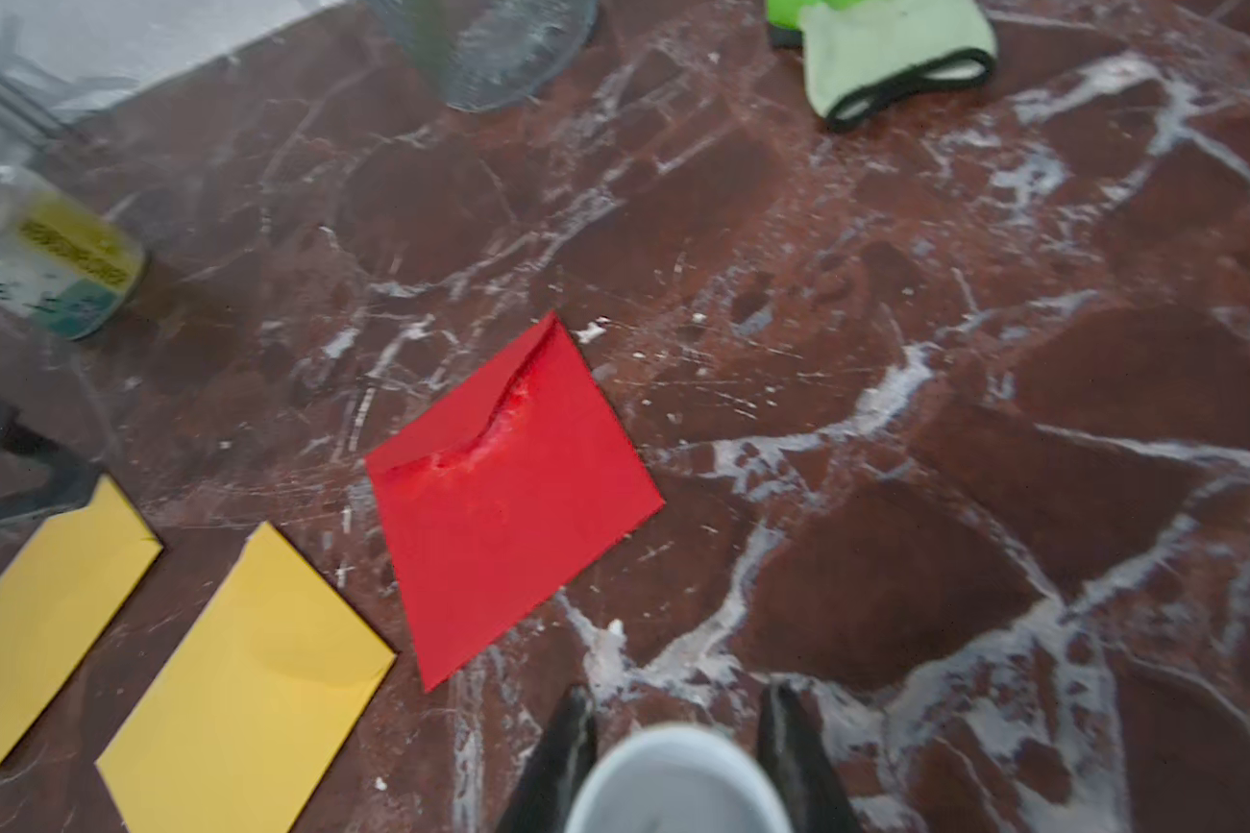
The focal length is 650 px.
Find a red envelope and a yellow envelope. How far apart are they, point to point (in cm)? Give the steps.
Red envelope: at (511, 483), depth ~ 26.7 cm
Yellow envelope: at (216, 759), depth ~ 25.8 cm
Difference across the image ~ 15.3 cm
Depth difference = 26.7 - 25.8 = 0.9 cm
Straight-line distance = sqrt(difference across the image**2 + depth difference**2) = sqrt(15.3**2 + 0.9**2) = 15.3 cm
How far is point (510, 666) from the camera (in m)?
0.23
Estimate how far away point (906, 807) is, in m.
0.18
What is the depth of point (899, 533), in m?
0.21
